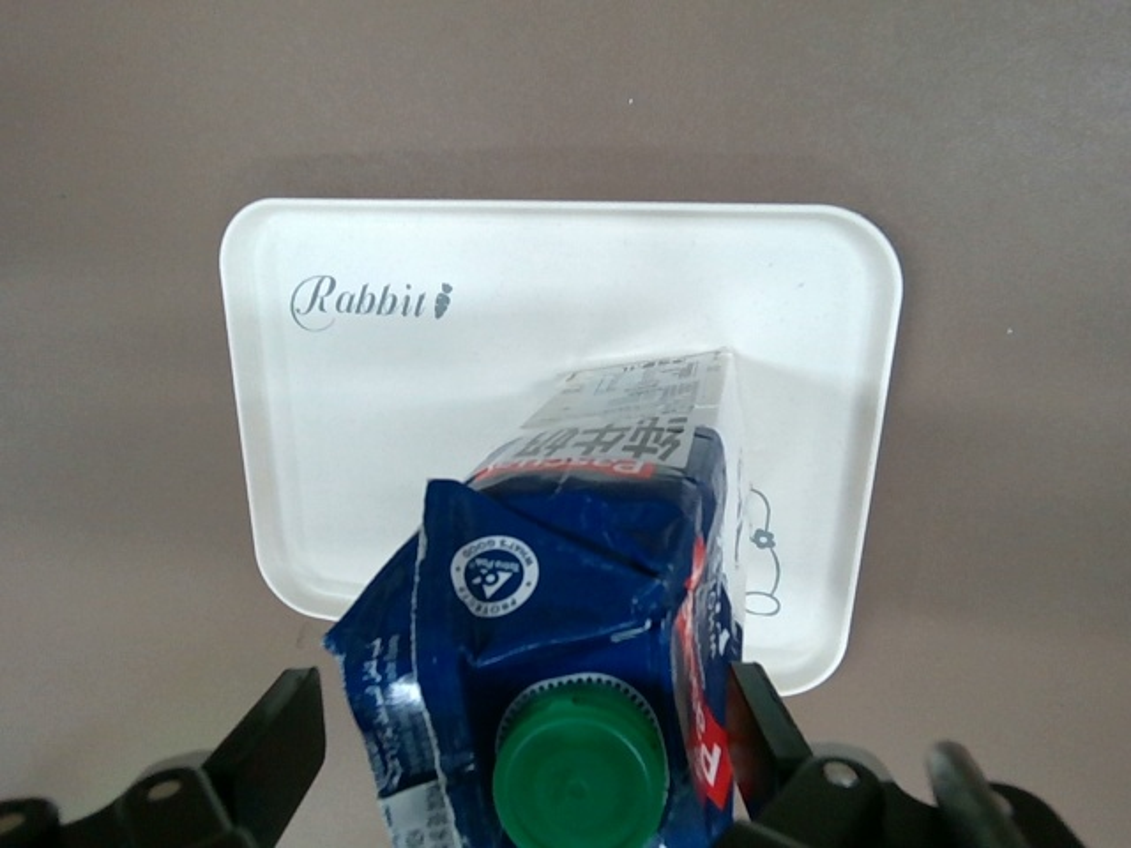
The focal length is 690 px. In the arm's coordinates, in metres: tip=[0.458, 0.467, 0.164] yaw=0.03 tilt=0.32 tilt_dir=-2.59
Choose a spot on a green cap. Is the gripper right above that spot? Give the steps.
Green cap: at (578, 771)
Going straight down, the gripper lands at: (524, 675)
Gap right in the image ≈ 0.023 m
Gap up in the image ≈ 0.011 m (measured parallel to the ground, though from here the point appears below the landing spot)
Image right, in the arm's axes = (cos(yaw), sin(yaw)) = (cos(0.03), sin(0.03)) = (1.000, 0.030)
Image up, in the arm's axes = (-sin(yaw), cos(yaw)) = (-0.030, 1.000)
Move = gap right · image right + gap up · image up = 0.023 · (1.000, 0.030) + 0.011 · (-0.030, 1.000) = (0.023, 0.012) m
New position = tip + move = (0.458, 0.467) + (0.023, 0.012) = (0.481, 0.479) m
Length of the move = √(0.023² + 0.012²) = 0.026 m
Lined up (within 0.02 m)? 0.026 ≥ 0.02, so no
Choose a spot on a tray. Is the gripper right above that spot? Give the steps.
Tray: at (356, 426)
Going straight down, the gripper lands at: (524, 675)
Gap right in the image ≈ -0.146 m
Gap up in the image ≈ 0.009 m
Image right, in the arm's axes = (cos(yaw), sin(yaw)) = (cos(0.03), sin(0.03)) = (1.000, 0.030)
Image up, in the arm's axes = (-sin(yaw), cos(yaw)) = (-0.030, 1.000)
Move = gap right · image right + gap up · image up = -0.146 · (1.000, 0.030) + 0.009 · (-0.030, 1.000) = (-0.146, 0.005) m
New position = tip + move = (0.458, 0.467) + (-0.146, 0.005) = (0.312, 0.472) m
Length of the move = √((-0.146)² + 0.005²) = 0.146 m
Lined up (within 0.02 m)? 0.146 ≥ 0.02, so no
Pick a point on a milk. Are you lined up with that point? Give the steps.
Milk: at (582, 532)
Going straight down, the gripper lands at: (524, 675)
Gap right in the image ≈ 0.016 m
Gap up in the image ≈ 0.044 m
Image right, in the arm's axes = (cos(yaw), sin(yaw)) = (cos(0.03), sin(0.03)) = (1.000, 0.030)
Image up, in the arm's axes = (-sin(yaw), cos(yaw)) = (-0.030, 1.000)
Move = gap right · image right + gap up · image up = 0.016 · (1.000, 0.030) + 0.044 · (-0.030, 1.000) = (0.015, 0.044) m
New position = tip + move = (0.458, 0.467) + (0.015, 0.044) = (0.473, 0.511) m
Length of the move = √(0.015² + 0.044²) = 0.046 m
Lined up (within 0.02 m)? 0.046 ≥ 0.02, so no
